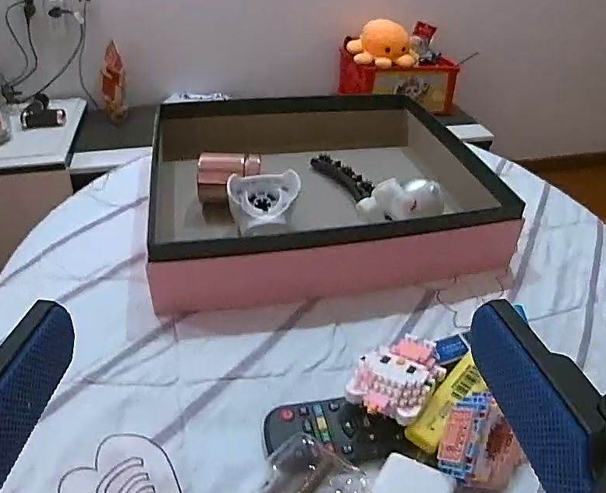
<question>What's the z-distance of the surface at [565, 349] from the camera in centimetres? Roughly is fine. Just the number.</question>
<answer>30</answer>
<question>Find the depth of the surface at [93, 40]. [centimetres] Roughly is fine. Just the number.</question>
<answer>120</answer>
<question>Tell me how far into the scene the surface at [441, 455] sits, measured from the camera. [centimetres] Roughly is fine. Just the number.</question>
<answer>22</answer>
